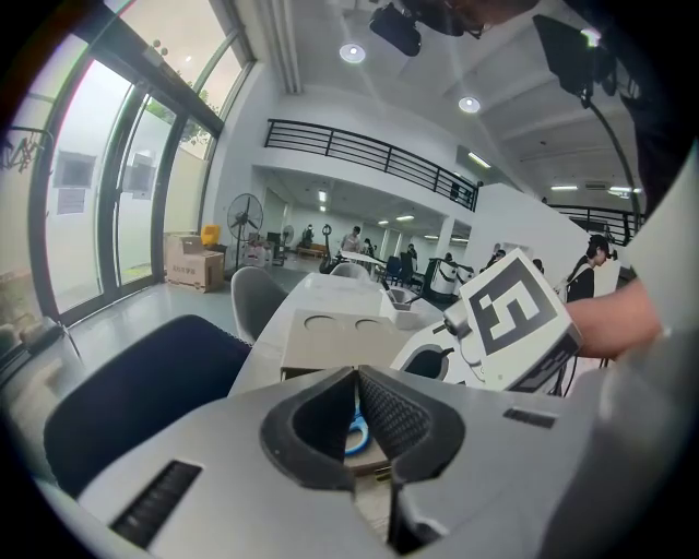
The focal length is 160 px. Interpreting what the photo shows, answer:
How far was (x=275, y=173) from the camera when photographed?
3934 mm

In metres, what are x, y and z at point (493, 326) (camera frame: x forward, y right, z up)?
(0.104, 0.112, -0.036)

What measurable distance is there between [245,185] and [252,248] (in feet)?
4.709

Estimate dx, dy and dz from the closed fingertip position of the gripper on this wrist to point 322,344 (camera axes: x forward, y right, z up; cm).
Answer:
(15.9, -5.7, -5.4)

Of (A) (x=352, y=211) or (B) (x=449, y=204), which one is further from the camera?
(A) (x=352, y=211)

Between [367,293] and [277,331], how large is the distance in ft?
1.631

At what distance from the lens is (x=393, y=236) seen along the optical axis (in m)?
5.795

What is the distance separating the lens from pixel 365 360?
25.2 centimetres

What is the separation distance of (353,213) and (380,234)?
1.344 metres

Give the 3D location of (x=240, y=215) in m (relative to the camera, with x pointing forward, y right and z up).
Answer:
(2.225, -1.749, 1.051)

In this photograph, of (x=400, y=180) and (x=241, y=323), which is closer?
(x=241, y=323)

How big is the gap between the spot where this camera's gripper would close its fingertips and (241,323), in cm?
44.6

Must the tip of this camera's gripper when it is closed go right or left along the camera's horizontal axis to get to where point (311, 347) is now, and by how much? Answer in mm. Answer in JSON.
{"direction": "left", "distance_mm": 72}

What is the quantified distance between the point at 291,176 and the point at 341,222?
97.25 inches

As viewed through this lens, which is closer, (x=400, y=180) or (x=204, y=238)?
(x=204, y=238)

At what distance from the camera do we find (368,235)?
6042 mm

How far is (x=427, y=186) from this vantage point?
12.352 ft

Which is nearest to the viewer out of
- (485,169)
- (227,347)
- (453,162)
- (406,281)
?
(227,347)

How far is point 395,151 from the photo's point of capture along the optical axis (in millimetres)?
3378

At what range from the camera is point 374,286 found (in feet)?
3.018

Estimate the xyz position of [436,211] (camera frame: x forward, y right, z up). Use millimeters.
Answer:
(3799, 2199, 1829)

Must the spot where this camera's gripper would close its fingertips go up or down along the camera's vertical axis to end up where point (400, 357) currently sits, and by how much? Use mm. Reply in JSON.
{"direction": "down", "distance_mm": 39}

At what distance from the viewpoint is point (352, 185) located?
3.634 m

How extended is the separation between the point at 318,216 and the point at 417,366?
628.5 cm

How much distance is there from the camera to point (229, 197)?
254.9 cm

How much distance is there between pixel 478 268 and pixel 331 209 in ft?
16.791

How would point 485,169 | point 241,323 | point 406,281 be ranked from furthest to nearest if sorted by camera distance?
point 485,169 > point 406,281 > point 241,323
